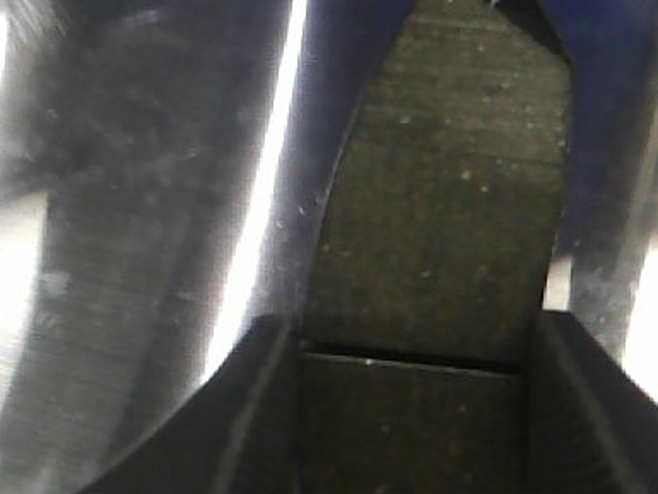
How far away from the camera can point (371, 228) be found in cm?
12.4

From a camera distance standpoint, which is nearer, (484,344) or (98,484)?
(98,484)

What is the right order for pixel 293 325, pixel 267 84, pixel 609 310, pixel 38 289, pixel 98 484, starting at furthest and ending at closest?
1. pixel 267 84
2. pixel 38 289
3. pixel 609 310
4. pixel 293 325
5. pixel 98 484

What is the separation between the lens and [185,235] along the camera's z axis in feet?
1.054

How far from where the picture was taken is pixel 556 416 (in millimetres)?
101

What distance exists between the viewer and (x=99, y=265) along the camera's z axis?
0.320 m

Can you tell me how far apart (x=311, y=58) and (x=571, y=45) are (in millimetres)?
109

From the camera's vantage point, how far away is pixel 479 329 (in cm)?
12.3

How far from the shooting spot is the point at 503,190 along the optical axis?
121 millimetres

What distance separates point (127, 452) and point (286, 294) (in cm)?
7.2

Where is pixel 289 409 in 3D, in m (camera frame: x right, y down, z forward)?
(-0.005, 0.020, 0.107)

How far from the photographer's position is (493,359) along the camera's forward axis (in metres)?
0.124

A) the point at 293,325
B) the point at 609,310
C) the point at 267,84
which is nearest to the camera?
the point at 293,325

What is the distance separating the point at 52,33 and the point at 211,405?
0.309m

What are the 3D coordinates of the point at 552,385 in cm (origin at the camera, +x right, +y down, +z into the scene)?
(2.7, 1.7, 10.2)

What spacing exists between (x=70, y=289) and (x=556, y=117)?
0.236 meters

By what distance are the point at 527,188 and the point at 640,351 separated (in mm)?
190

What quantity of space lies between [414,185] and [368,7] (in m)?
0.252

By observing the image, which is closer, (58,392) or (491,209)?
(491,209)

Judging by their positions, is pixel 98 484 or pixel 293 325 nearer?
pixel 98 484

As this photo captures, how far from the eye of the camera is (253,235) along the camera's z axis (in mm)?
319

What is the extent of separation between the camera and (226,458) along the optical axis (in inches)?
3.30

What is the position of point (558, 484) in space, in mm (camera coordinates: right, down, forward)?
(27, 28, 102)
